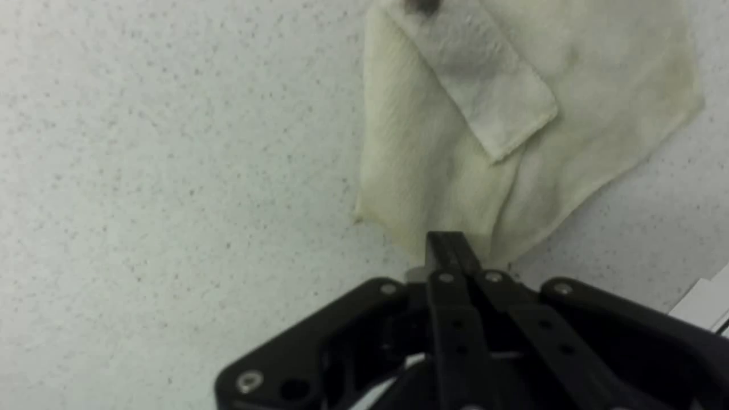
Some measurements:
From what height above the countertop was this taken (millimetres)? 200 mm
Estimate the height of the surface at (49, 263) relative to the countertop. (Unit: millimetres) 0 mm
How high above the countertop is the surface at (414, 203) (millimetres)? 22 mm
